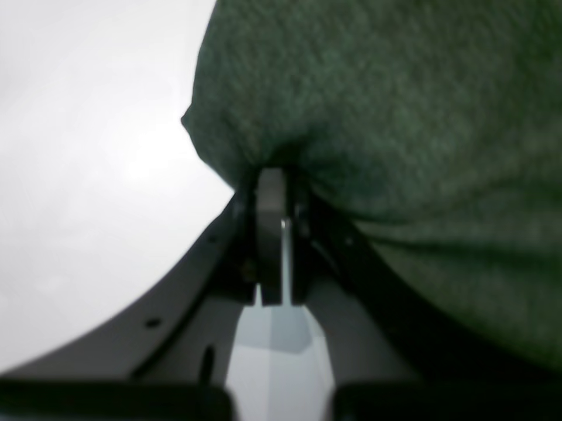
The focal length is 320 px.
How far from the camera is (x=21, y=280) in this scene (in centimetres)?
15.9

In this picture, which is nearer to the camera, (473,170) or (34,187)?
(473,170)

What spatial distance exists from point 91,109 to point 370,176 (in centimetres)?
12.9

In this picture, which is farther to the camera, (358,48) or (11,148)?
(11,148)

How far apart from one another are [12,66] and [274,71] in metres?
0.136

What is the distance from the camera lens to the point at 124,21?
147mm

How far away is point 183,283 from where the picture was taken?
0.227ft

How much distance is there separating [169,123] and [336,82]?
7.5 cm

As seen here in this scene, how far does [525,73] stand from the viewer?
10.5 centimetres

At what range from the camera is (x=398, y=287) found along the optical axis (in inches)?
2.64

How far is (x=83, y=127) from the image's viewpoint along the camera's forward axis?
15.2cm

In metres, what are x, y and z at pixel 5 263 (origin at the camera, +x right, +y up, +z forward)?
(-0.133, -0.026, 0.161)

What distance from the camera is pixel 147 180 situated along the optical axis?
146 millimetres

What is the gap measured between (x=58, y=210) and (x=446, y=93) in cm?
17.3

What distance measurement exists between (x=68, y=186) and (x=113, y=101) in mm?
45

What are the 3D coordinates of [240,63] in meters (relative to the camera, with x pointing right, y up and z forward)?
(-0.015, 0.054, 0.120)

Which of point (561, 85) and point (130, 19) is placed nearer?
point (561, 85)

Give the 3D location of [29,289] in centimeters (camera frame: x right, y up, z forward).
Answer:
(-12.0, -3.8, 15.9)

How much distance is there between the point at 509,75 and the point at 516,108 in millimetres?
12

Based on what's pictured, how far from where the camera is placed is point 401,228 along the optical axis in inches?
4.56

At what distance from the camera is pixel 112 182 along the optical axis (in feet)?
0.488
